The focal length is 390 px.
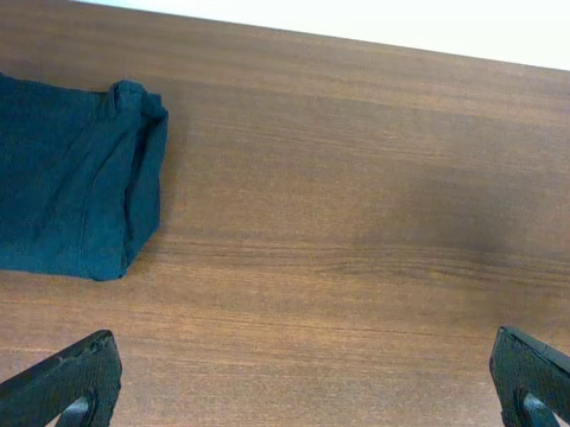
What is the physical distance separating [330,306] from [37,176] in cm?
32.7

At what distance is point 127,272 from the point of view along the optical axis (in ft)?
1.339

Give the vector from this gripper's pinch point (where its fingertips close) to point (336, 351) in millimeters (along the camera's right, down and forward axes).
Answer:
(47, 105, 288)

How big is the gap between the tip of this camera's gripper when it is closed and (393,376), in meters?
0.325

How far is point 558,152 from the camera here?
1.810ft

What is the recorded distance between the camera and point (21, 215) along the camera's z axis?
377mm

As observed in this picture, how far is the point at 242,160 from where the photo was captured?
49.2 cm

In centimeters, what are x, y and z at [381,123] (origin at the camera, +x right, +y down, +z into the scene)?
(14.0, -12.9, 54.6)

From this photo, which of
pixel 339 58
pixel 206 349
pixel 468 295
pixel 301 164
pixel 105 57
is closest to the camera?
pixel 206 349

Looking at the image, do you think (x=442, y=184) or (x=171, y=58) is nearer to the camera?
(x=442, y=184)

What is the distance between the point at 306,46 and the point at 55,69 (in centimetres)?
36.4

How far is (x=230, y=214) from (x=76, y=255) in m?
0.160

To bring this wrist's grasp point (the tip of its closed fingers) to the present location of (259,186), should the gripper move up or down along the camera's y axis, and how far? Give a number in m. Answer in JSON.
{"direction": "up", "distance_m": 0.066}

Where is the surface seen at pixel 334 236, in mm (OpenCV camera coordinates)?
(58, 27, 448)

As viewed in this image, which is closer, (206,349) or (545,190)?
(206,349)

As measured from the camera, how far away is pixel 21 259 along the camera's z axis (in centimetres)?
36.1

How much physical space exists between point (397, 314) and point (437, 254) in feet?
0.312

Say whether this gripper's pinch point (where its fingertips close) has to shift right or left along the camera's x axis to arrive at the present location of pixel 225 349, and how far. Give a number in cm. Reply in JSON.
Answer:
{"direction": "left", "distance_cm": 6.3}

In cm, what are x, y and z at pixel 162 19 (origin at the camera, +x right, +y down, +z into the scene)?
(-19.2, -30.5, 61.7)

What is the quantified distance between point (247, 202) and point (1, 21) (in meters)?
0.468

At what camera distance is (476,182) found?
509mm

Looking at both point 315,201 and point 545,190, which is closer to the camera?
point 315,201

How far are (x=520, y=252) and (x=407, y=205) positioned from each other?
15.0 centimetres

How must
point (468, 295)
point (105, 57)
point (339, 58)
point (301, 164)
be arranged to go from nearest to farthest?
1. point (468, 295)
2. point (301, 164)
3. point (105, 57)
4. point (339, 58)

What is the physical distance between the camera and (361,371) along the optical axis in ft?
1.231

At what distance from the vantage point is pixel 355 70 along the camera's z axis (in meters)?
0.598

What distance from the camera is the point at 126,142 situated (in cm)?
43.7
